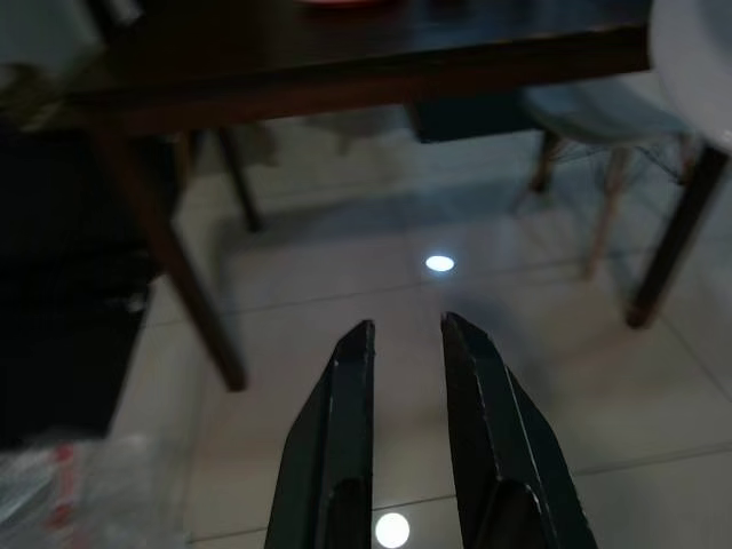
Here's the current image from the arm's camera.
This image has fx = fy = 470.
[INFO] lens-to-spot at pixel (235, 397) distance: 105 centimeters
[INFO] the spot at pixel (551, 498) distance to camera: 7 centimeters
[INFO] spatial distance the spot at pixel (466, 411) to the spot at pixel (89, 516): 97 centimeters
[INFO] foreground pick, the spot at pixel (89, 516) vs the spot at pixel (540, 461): the spot at pixel (540, 461)
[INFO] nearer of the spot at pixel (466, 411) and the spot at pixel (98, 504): the spot at pixel (466, 411)
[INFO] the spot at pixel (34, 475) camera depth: 90 centimeters
